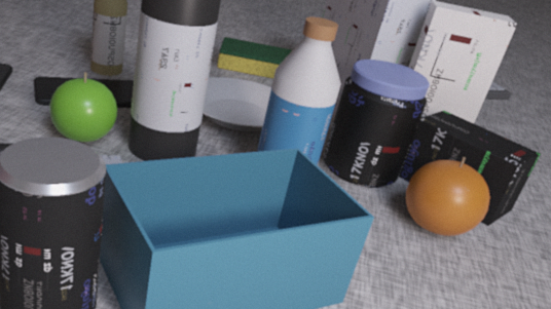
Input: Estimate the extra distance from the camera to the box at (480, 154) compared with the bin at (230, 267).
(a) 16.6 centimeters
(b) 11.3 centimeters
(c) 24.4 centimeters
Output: (c)
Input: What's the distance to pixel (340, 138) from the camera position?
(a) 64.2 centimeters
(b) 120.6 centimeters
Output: (a)
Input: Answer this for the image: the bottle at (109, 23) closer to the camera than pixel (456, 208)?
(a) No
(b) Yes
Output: (a)
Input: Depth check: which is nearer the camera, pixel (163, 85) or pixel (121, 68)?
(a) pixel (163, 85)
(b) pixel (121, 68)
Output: (a)
